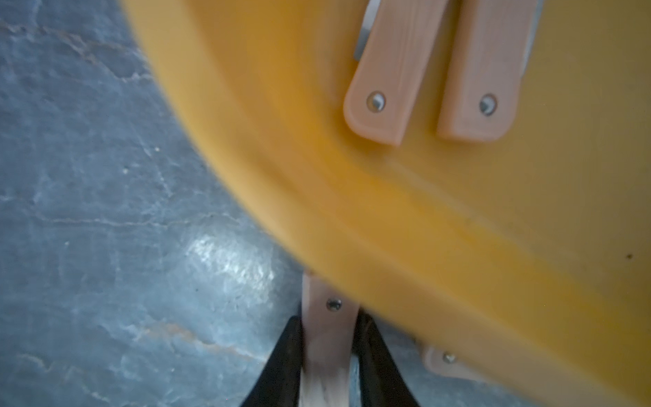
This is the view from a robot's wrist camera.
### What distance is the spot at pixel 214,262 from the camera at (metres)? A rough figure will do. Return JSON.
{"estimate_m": 0.09}

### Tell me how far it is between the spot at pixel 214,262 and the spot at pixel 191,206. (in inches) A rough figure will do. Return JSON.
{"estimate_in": 1}

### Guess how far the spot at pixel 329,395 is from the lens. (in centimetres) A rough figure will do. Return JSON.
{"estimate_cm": 9}

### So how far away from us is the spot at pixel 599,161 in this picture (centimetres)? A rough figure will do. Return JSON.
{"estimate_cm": 8}

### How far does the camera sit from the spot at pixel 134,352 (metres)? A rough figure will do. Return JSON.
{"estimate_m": 0.10}

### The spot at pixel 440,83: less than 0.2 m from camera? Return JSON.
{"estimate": true}

